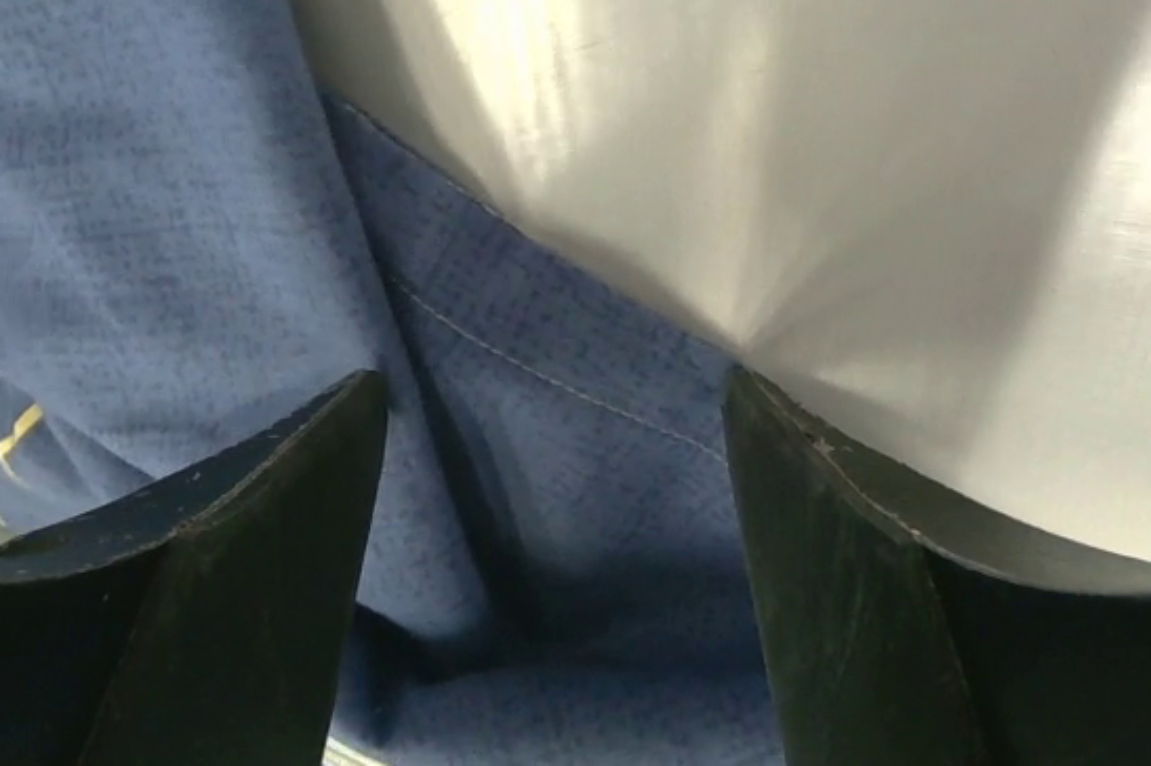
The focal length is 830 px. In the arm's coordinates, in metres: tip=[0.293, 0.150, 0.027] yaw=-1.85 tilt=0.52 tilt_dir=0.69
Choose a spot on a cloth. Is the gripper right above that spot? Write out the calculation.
Cloth: pixel (112, 188)
Spot straight below the gripper: (553, 388)
Gap right in the picture ~ -0.077 m
Gap up in the picture ~ 0.031 m
Picture right, in the arm's axes = (cos(yaw), sin(yaw)) = (cos(-1.85), sin(-1.85)) = (-0.276, -0.961)
Picture up, in the arm's axes = (-sin(yaw), cos(yaw)) = (0.961, -0.276)
Move = gap right * picture right + gap up * picture up = -0.077 * (-0.276, -0.961) + 0.031 * (0.961, -0.276) = (0.051, 0.065) m
New position = tip + move = (0.293, 0.150) + (0.051, 0.065) = (0.344, 0.215) m
Length of the move = sqrt(0.051**2 + 0.065**2) = 0.083 m
Lined up (within 0.02 m)? 0.083 >= 0.02, so no
